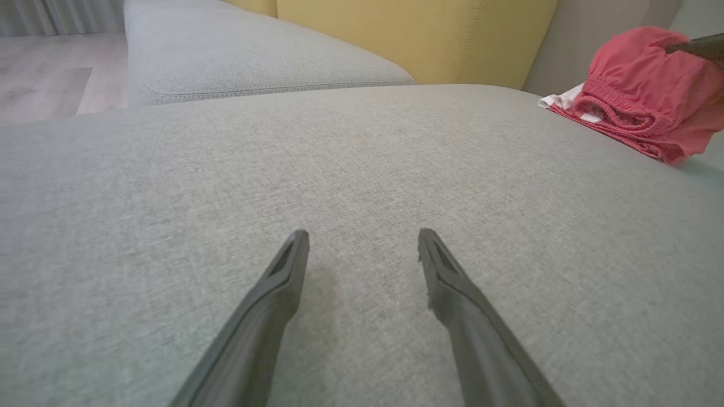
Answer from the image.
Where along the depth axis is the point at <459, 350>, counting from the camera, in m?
0.072 m

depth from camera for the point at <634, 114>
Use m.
0.293 m

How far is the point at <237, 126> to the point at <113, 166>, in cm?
7.9 cm

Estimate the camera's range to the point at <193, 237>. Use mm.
112 mm

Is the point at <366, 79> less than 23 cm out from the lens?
no

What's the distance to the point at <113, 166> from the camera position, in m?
0.145 m

